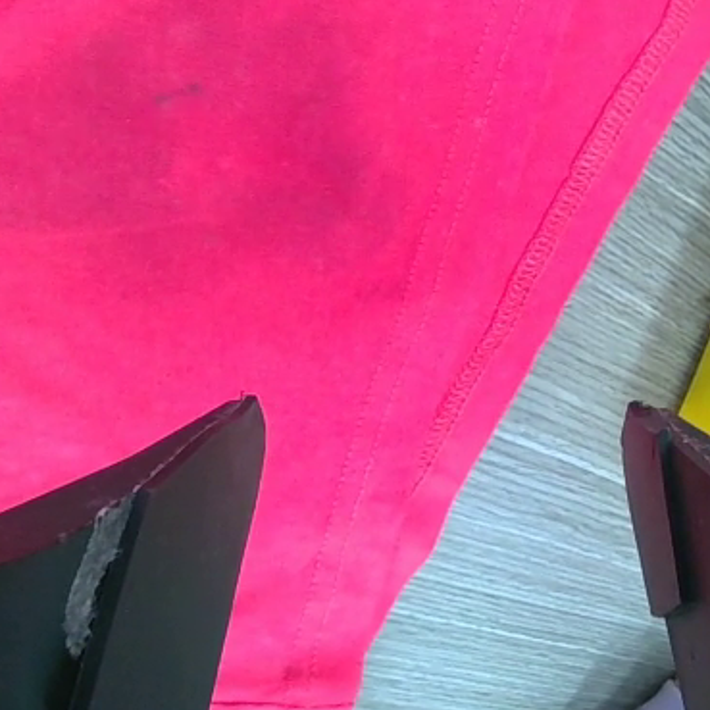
Would moving the gripper left take it away from the pink-red cloth at <295, 137>?
[1] Yes [2] No
-> [2]
In the direction the gripper is pointing, would moving 4 cm take the fingertips beyond the pink-red cloth at <295, 137>?
[1] No [2] Yes
-> [1]
